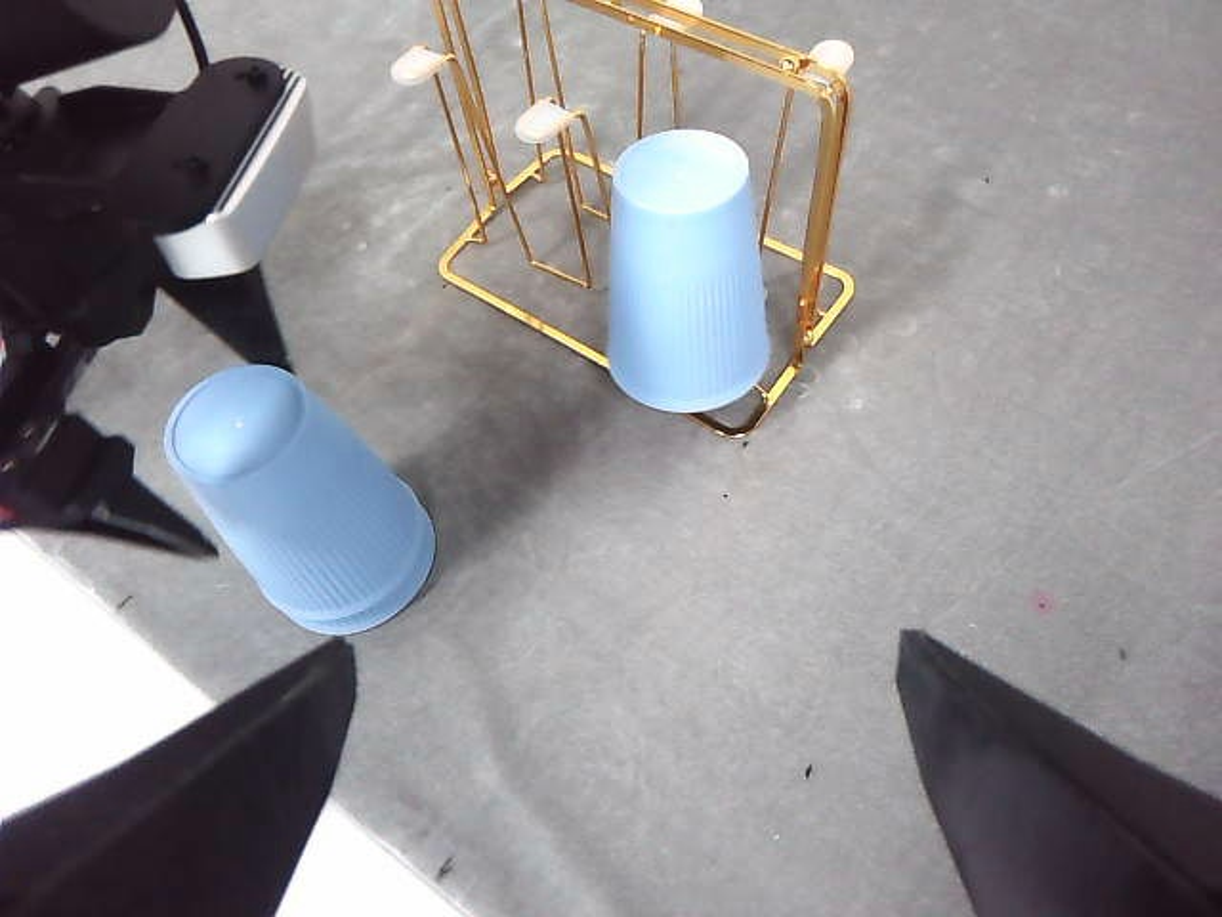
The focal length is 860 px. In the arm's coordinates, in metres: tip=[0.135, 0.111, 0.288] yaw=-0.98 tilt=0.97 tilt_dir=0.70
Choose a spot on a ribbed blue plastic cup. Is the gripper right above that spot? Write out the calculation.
Ribbed blue plastic cup: at (333, 535)
Where the gripper would land: (726, 902)
Offset right in the image: about -0.154 m
Offset up in the image: about 0.129 m
Image right, in the arm's axes = (cos(yaw), sin(yaw)) = (cos(-0.98), sin(-0.98)) = (0.557, -0.830)
Image up, in the arm's axes = (-sin(yaw), cos(yaw)) = (0.830, 0.557)
Move = offset right * image right + offset up * image up = -0.154 * (0.557, -0.830) + 0.129 * (0.830, 0.557) = (0.021, 0.200) m
Target = tip + move = (0.135, 0.111) + (0.021, 0.200) = (0.156, 0.311) m
Length of the move = sqrt(0.021^2 + 0.200^2) = 0.201 m
Lined up (within 0.02 m)? 0.201 >= 0.02, so no
